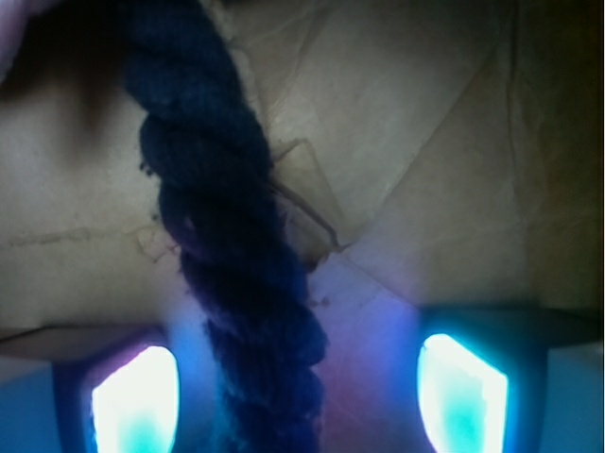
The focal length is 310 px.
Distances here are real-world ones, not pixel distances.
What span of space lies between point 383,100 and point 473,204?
0.034 meters

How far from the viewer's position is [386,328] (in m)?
0.080

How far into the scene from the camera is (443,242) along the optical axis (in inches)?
3.02

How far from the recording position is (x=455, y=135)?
0.244 feet

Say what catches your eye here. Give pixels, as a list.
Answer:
- blue rope (232, 284)

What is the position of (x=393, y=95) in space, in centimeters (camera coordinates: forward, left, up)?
(7.3, -2.5, 3.2)

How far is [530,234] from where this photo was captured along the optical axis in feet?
0.242

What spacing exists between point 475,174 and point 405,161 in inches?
0.69

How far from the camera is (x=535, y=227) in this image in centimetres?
7.3

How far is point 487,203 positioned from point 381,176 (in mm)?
27

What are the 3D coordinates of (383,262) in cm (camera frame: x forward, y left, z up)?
(8.0, -2.5, -0.8)

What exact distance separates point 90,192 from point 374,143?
0.076 metres

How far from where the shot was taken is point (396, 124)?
0.245 ft

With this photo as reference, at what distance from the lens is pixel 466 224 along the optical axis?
0.076m

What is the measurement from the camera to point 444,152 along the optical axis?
0.247ft
